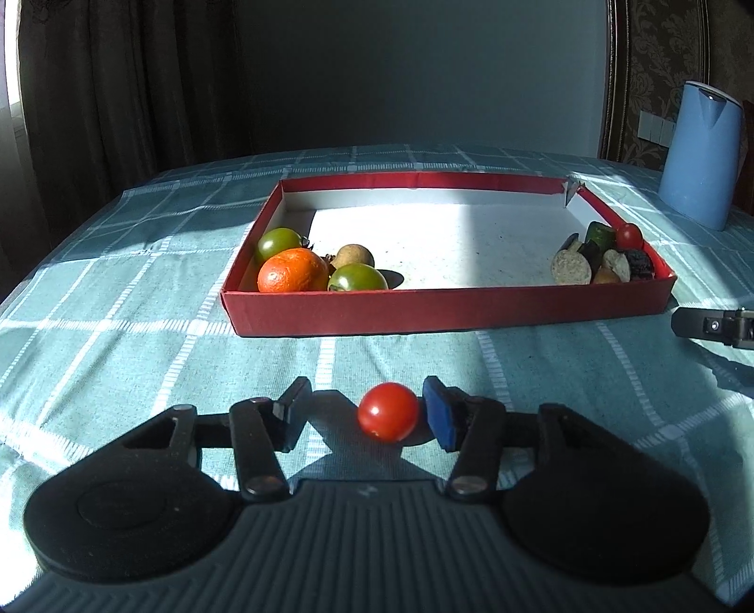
How broad is the red cherry tomato at pixel (389, 409)? Reply in plain English.
=> The breadth of the red cherry tomato at pixel (389, 409) is about 25 mm.
which one closer to camera, the red cherry tomato at pixel (389, 409) or the shallow red box? Reply in plain English.
=> For the red cherry tomato at pixel (389, 409) versus the shallow red box, closer to the camera is the red cherry tomato.
